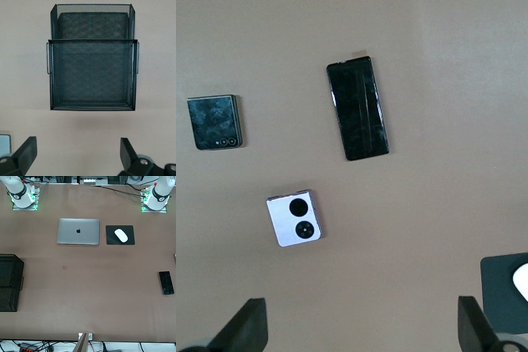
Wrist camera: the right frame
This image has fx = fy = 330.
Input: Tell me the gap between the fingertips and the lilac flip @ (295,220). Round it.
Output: 41 cm
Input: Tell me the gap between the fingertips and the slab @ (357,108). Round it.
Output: 40 cm
